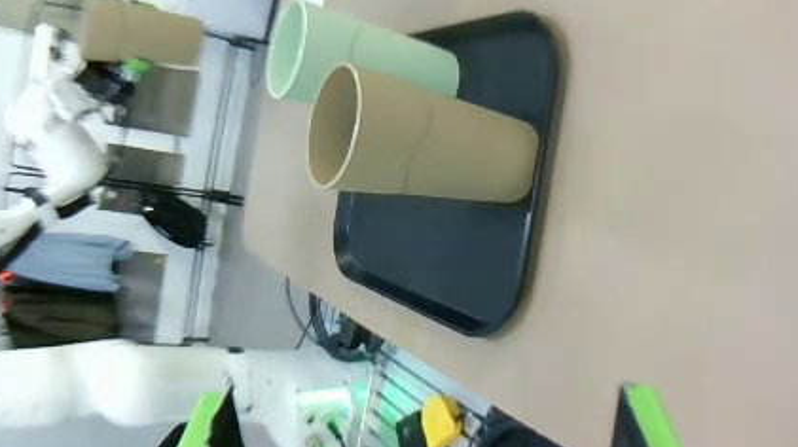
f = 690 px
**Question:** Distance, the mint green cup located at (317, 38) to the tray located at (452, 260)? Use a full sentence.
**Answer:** From the mint green cup located at (317, 38) to the tray located at (452, 260) it is 0.220 meters.

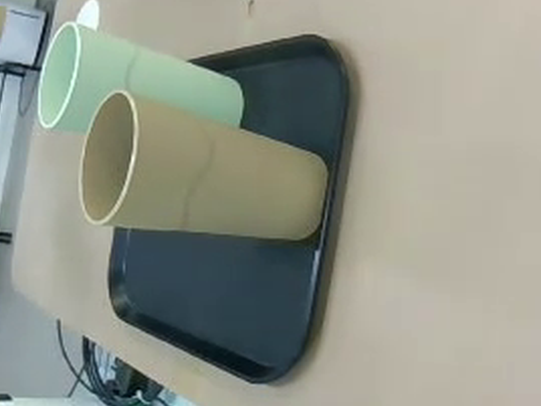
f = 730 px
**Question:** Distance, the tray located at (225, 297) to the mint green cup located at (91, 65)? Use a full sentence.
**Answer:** From the tray located at (225, 297) to the mint green cup located at (91, 65) it is 0.218 meters.

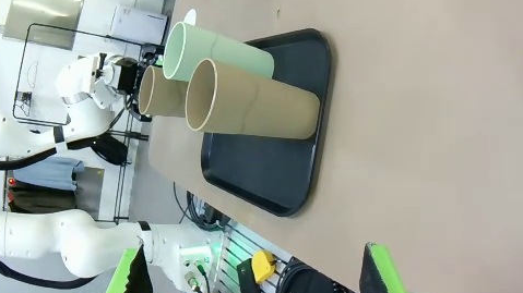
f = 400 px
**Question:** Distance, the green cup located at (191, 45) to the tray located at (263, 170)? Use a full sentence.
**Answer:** From the green cup located at (191, 45) to the tray located at (263, 170) it is 0.218 meters.

